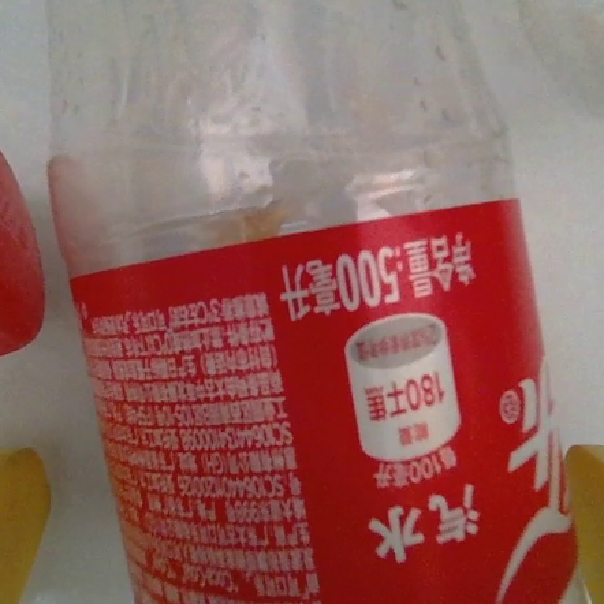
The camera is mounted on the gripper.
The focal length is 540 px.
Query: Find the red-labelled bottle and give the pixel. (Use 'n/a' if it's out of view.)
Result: 306,358
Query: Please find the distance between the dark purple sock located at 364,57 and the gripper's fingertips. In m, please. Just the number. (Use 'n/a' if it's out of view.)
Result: n/a
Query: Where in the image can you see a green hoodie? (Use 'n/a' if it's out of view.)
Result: n/a
